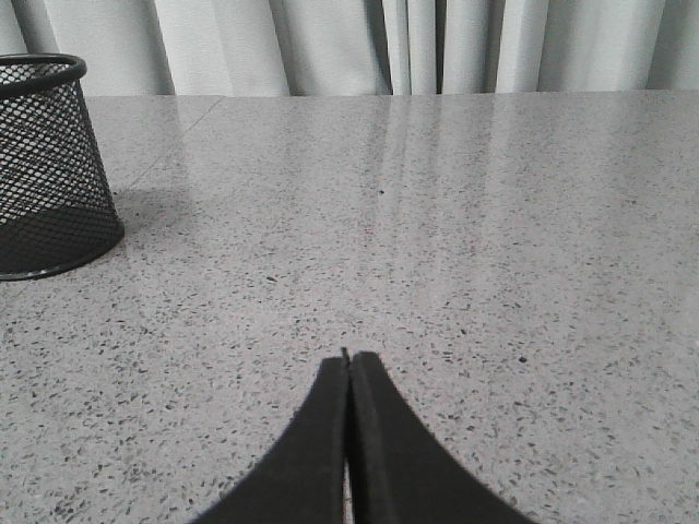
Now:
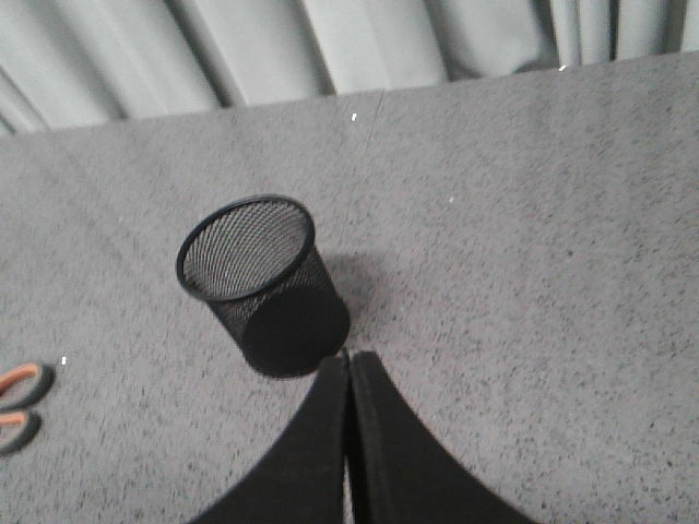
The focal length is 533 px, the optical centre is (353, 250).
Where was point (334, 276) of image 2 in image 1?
[119, 204]
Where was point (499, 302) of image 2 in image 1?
[304, 222]
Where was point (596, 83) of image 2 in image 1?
[422, 102]
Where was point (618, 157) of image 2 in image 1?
[436, 139]
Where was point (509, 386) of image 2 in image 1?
[299, 280]
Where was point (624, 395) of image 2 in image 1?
[422, 283]
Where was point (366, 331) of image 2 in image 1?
[141, 242]
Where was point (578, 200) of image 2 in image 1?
[396, 161]
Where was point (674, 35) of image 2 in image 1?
[490, 81]
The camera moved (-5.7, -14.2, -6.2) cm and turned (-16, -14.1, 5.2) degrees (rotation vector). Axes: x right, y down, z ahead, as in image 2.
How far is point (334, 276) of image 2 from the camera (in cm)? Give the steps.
In image 1: (119, 204)
Lens distortion: small
Corrected for the turn = (119, 204) rotated by (16, 14.1, -5.2) degrees = (245, 71)
Shift in y = 71 - 276 = -205 px
Pixels from centre = 71 - 250 = -179 px
Depth = (focal length × move down - pixels from centre × move ahead) / shift = (533 × (-14.2) - (-179) × (-6.2)) / (-205) = (-7568.6 - 1109.8) / (-205) = -8678.4 / (-205) = 42.3 cm
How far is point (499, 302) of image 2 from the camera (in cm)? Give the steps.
In image 1: (304, 222)
Lens distortion: small
Corrected for the turn = (304, 222) rotated by (16, 14.1, -5.2) degrees = (428, 64)
Shift in y = 64 - 302 = -238 px
Pixels from centre = 64 - 250 = -186 px
Depth = (focal length × move down - pixels from centre × move ahead) / shift = (533 × (-14.2) - (-186) × (-6.2)) / (-238) = (-7568.6 - 1153.2) / (-238) = -8721.8 / (-238) = 36.6 cm
